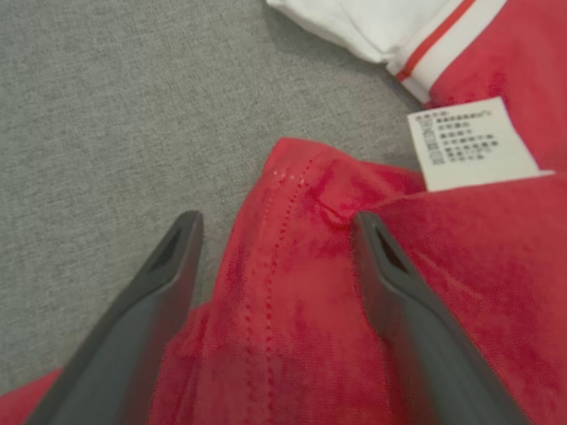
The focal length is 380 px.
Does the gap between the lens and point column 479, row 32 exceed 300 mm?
no
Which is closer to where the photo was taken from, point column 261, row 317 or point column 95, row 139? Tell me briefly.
Pretty sure it's point column 261, row 317.
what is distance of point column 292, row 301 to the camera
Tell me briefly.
Its depth is about 100 mm.
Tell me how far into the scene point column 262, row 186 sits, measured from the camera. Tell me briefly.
113 mm, roughly.
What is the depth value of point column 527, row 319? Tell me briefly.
Depth: 86 mm.
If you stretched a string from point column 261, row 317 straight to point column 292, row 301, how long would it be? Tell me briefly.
Looks like 10 mm.
